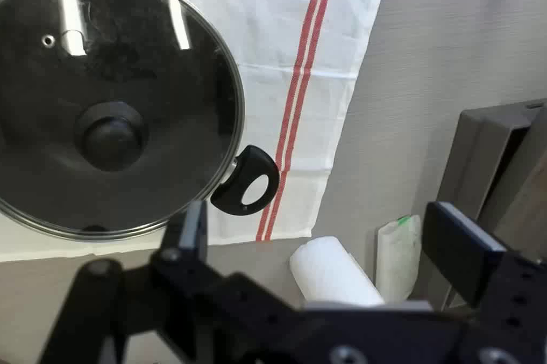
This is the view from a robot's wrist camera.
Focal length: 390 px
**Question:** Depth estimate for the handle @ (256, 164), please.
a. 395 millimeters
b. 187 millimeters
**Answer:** a

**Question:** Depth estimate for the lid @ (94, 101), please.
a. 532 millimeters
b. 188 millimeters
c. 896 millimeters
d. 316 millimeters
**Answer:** d

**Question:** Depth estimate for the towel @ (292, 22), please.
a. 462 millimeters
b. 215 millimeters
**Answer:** a

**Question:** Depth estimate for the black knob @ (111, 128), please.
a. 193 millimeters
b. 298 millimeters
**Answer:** b

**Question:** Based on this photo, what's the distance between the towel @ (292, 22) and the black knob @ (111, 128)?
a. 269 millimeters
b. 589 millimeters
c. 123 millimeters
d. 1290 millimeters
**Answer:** a

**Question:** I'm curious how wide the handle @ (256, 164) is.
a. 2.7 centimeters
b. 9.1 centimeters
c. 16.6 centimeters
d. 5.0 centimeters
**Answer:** d

